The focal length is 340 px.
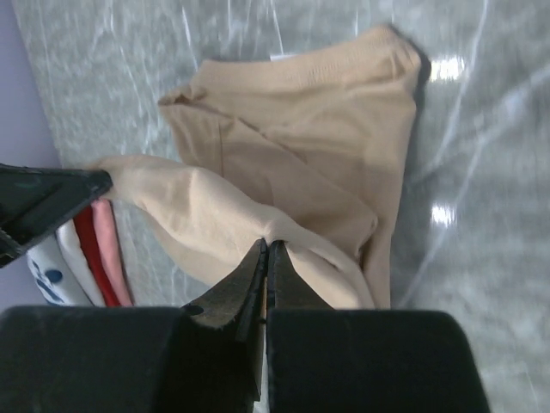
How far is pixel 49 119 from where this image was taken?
0.628m

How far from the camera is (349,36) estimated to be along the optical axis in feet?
0.749

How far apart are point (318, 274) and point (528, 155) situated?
0.134 m

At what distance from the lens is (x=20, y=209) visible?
249mm

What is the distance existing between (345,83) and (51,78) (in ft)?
1.824

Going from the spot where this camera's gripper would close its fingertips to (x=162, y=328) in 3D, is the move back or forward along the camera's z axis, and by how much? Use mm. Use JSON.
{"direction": "back", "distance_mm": 117}

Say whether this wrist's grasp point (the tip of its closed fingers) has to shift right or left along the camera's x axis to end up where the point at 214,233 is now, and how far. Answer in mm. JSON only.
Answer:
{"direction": "left", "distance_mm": 35}

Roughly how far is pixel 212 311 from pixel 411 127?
0.188m

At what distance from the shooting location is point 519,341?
0.218 m

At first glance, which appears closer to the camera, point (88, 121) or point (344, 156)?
point (344, 156)

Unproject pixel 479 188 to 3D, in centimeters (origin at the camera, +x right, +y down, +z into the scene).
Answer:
(12.1, -1.0, 20.6)

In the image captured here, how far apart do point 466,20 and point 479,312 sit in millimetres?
184

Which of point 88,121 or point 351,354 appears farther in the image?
point 88,121

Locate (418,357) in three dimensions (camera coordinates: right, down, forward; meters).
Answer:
(0.012, 0.014, 0.031)

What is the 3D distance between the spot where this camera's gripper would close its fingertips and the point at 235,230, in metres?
0.039

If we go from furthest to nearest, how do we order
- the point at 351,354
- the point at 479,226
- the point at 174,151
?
the point at 174,151
the point at 479,226
the point at 351,354

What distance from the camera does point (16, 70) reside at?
0.625m

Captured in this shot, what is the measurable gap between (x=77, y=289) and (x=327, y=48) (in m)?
0.557

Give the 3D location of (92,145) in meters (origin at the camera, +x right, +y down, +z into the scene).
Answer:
(-0.304, -0.094, 0.538)

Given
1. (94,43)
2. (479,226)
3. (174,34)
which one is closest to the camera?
(479,226)

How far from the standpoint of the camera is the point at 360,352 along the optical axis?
0.031 meters

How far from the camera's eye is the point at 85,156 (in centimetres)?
56.8

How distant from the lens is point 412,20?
20.2cm

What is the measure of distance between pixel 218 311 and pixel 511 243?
20.2cm

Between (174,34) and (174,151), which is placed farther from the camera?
(174,151)

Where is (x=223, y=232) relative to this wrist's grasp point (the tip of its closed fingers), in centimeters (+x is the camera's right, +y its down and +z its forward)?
(-2.8, -0.3, 4.3)

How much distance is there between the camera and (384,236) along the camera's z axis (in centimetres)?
23.9
